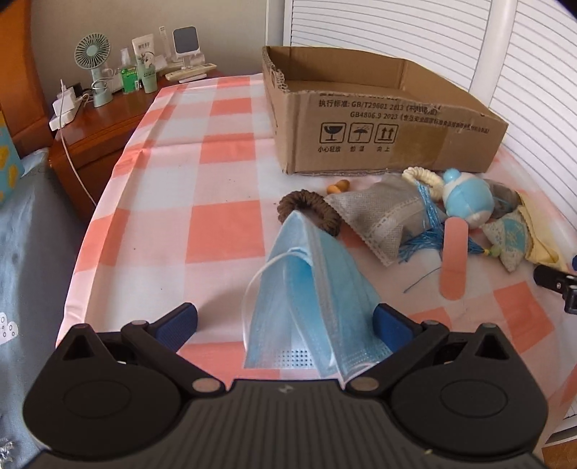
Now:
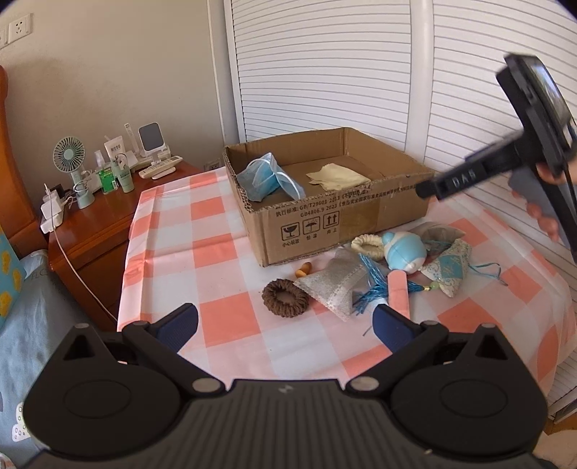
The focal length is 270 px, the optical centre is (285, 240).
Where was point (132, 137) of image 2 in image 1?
[166, 42]
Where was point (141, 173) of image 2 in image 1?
[167, 76]
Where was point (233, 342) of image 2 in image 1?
[225, 262]
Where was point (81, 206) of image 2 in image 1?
[97, 105]
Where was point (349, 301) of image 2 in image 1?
[396, 238]
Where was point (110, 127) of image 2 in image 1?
[142, 29]
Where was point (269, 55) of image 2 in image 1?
out of view
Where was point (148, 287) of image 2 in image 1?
[136, 179]
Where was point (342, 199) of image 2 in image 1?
[405, 111]
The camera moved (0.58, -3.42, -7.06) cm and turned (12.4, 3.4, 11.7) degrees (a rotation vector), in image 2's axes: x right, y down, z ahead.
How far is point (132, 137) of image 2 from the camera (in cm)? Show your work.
Same point in image 1: (166, 42)
Lens distortion: too large to triangulate
Depth ≈ 70.5 cm
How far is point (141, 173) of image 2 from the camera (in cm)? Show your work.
Same point in image 1: (167, 76)
Lens distortion: too large to triangulate
Depth ≈ 64.9 cm
